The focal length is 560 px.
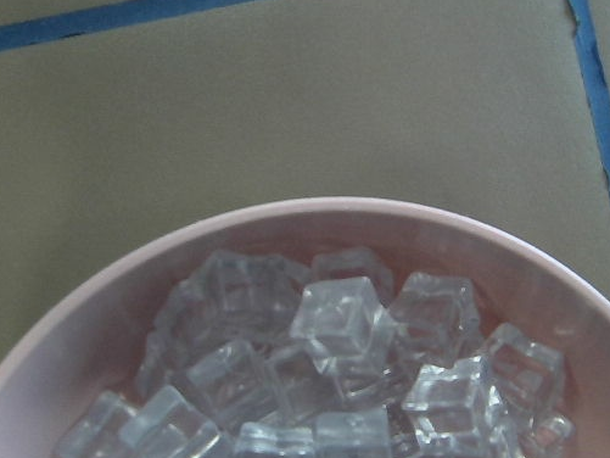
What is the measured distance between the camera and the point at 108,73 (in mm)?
234

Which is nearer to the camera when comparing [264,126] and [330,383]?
[330,383]

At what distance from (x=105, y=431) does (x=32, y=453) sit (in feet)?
0.075

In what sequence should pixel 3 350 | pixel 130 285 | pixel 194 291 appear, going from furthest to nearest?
pixel 3 350 → pixel 194 291 → pixel 130 285

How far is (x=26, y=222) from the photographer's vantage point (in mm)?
233

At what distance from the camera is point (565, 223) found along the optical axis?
0.782ft

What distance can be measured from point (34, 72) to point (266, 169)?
102mm

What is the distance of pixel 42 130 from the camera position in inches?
9.18

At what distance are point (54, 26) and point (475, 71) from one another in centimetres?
17.7

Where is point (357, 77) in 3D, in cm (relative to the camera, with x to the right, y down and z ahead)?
(2.2, -6.4, 23.6)

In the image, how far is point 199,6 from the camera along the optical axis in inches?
9.24

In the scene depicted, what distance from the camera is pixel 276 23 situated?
236 mm

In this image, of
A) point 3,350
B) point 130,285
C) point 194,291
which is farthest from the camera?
point 3,350

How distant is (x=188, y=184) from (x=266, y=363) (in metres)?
0.089

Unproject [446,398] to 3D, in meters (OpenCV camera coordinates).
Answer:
(0.044, 0.053, 0.175)

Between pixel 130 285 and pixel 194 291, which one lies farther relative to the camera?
pixel 194 291

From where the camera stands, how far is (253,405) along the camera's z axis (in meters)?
0.182

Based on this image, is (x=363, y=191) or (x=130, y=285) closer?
(x=130, y=285)

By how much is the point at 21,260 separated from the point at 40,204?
0.95 inches

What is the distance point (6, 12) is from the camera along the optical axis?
233 millimetres

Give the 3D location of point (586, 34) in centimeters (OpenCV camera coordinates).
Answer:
(12.2, -8.4, 23.9)

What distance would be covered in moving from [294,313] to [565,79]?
160mm

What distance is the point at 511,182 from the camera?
238 millimetres
